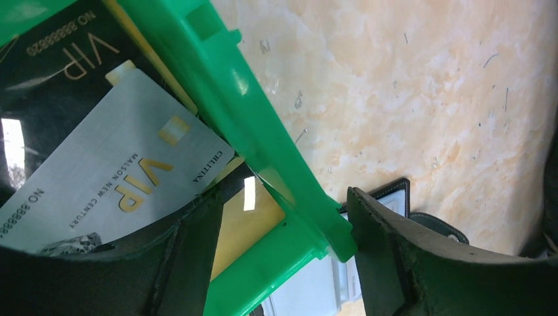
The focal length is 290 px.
1. Poking the gold card at 247,224 so it drifts away from the pale grey VIP card at 118,178: left or right side, as the camera sees it?
left
2. Working right-to-left across the frame, which of the pale grey VIP card at 118,178 and the gold card at 247,224 gets handled last, the gold card at 247,224 or the pale grey VIP card at 118,178?
the pale grey VIP card
